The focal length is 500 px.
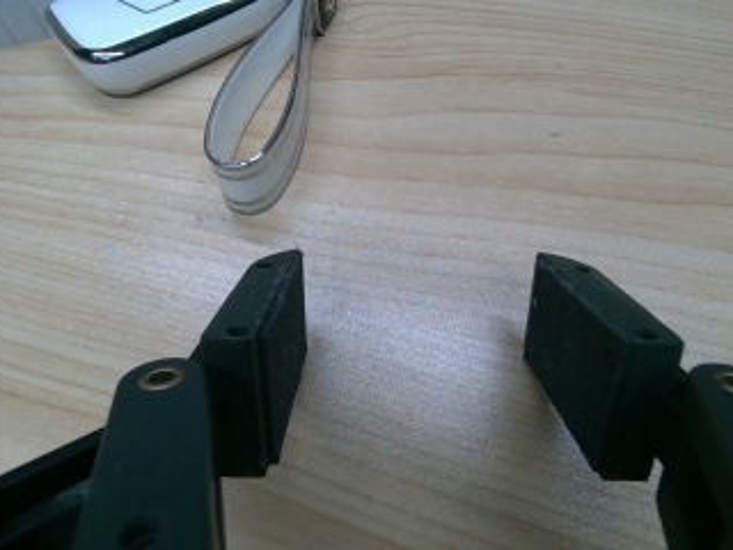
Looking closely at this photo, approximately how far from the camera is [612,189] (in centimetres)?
13.2

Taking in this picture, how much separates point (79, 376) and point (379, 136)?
0.095 meters

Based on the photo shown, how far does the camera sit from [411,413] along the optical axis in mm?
104

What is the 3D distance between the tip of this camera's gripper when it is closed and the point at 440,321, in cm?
0.7

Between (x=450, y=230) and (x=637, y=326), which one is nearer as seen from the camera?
(x=637, y=326)

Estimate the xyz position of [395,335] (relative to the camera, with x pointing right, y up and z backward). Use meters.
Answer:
(0.007, -0.014, -0.112)

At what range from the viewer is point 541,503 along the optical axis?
9.5 cm

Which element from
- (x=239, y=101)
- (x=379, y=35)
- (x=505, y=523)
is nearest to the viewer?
(x=505, y=523)

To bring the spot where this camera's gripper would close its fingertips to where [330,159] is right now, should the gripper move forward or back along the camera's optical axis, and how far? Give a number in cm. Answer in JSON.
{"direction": "forward", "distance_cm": 2.5}

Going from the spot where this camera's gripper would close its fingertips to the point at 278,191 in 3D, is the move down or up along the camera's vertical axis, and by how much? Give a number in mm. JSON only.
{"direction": "up", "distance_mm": 28}

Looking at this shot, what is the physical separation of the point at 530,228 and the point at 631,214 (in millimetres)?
28

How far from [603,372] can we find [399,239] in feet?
0.210

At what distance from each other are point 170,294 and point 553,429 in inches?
3.53

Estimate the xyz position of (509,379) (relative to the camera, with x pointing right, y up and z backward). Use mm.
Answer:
(31, -23, -107)

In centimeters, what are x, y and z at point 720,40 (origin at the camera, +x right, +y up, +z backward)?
(11.8, 7.8, -16.1)

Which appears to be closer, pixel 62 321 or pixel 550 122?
pixel 62 321

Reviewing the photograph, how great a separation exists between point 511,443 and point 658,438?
0.036m

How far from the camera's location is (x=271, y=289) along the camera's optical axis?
8.1 cm

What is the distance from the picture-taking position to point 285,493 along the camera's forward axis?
9.6cm

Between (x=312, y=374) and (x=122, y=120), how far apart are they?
0.096m

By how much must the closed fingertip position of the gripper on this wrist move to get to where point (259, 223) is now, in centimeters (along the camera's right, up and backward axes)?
(-3.8, 1.9, -1.5)

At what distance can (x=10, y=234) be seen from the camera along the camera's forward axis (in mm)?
125

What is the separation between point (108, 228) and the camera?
126 millimetres

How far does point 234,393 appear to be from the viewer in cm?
6.9

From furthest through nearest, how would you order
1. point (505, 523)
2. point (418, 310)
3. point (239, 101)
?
point (239, 101)
point (418, 310)
point (505, 523)

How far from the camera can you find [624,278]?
119 millimetres

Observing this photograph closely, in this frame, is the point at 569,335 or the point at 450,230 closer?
the point at 569,335
